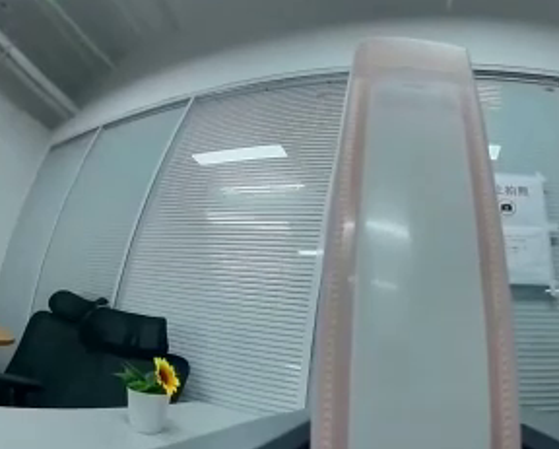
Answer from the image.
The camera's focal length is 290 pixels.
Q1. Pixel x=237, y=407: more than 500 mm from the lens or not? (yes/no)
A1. yes

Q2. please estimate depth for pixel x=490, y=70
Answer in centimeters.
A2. about 113.5 cm

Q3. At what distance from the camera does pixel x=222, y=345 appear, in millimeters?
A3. about 1120 mm

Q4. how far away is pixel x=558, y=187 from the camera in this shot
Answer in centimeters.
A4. about 77.7 cm

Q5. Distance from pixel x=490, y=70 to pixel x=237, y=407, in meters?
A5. about 1.857 m

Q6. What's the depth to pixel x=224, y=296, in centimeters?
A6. about 121.0 cm

